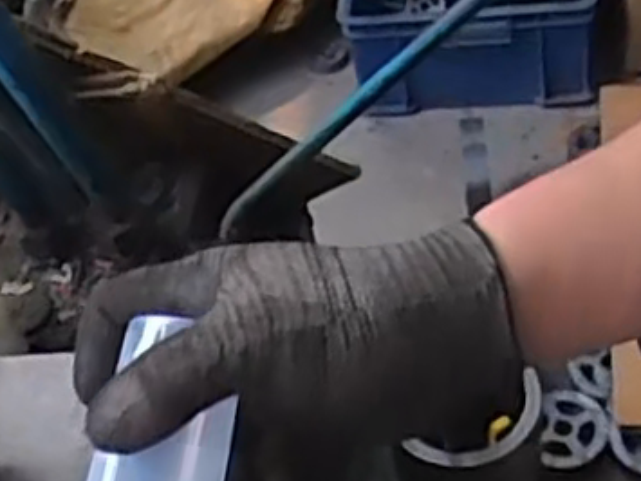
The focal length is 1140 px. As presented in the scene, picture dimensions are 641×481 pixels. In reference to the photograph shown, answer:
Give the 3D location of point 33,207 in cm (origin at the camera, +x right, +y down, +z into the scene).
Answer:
(-18.1, -2.3, 75.1)

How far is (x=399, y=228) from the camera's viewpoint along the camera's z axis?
49.35 inches

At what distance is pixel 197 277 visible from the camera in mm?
414

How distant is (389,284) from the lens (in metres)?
0.387

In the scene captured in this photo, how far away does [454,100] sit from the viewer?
1.397m

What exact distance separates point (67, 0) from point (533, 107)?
60.9 centimetres

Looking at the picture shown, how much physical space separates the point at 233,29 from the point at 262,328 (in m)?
1.079

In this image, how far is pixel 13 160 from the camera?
74.8 centimetres

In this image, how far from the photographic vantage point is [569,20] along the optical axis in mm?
1283

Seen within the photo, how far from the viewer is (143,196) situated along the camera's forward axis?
785mm

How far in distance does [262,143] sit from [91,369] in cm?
46.7

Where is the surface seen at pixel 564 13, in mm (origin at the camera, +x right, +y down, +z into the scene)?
(280, -260, 1278)

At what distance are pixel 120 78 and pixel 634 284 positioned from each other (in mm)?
456

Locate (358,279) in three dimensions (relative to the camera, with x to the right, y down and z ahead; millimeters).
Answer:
(13, 13, 388)

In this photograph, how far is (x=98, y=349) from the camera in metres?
0.424

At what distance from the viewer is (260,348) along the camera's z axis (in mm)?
375
